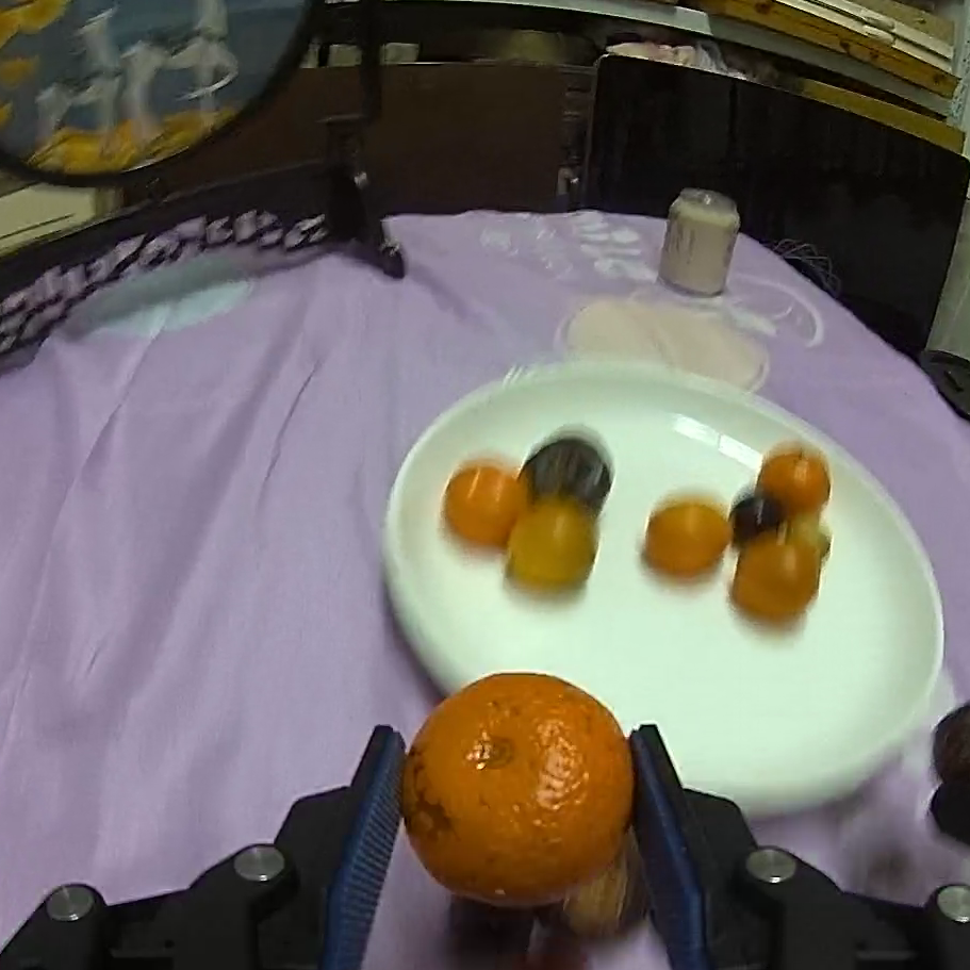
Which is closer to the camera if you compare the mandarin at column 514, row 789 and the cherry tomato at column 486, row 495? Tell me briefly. The mandarin, it seems.
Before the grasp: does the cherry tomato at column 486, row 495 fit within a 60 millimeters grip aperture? yes
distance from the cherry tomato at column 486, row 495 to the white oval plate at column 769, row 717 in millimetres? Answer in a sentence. The distance is about 149 millimeters.
